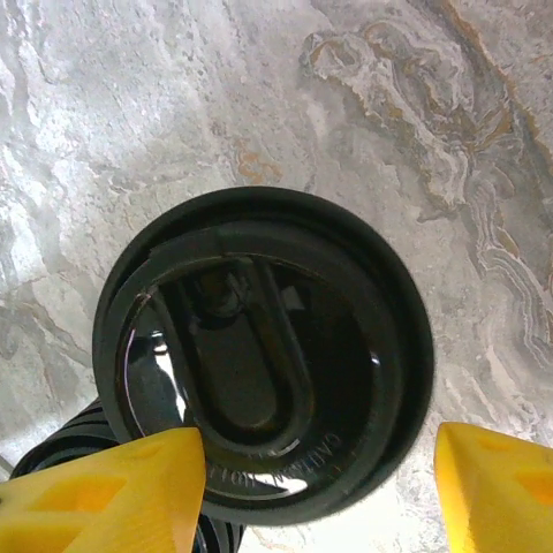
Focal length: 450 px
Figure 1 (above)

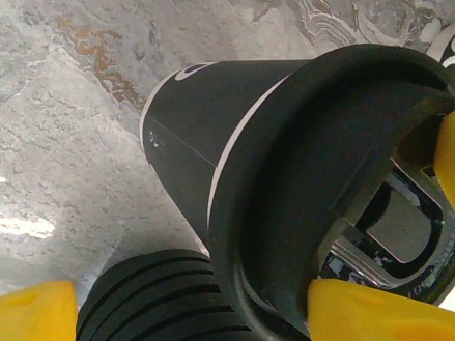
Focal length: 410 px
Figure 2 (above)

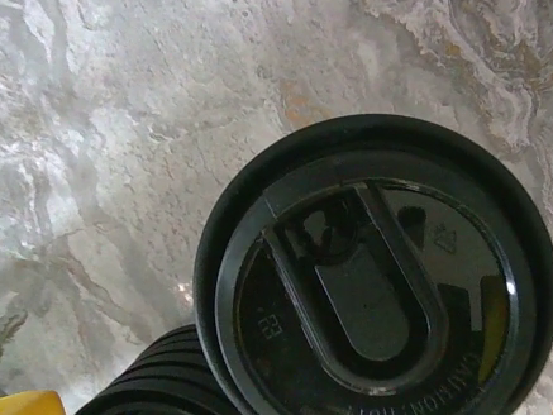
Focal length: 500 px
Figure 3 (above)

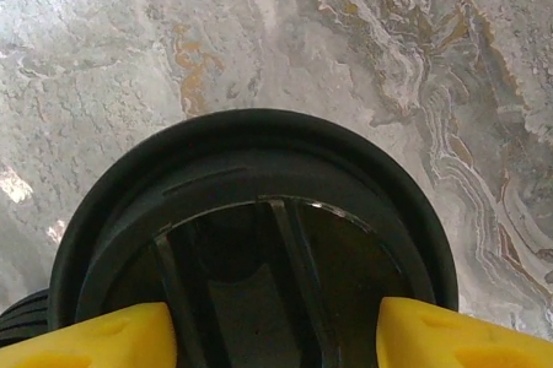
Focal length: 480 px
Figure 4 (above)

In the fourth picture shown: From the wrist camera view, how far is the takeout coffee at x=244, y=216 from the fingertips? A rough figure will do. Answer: 23 millimeters
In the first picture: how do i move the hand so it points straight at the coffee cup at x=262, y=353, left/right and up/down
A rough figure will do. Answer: left: 13 millimeters, then up: 14 millimeters
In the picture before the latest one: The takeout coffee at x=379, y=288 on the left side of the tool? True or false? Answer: false
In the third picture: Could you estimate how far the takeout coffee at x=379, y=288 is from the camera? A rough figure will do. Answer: 107 millimeters
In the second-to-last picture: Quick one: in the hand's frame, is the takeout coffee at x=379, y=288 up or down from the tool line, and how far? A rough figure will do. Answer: up: 14 millimeters
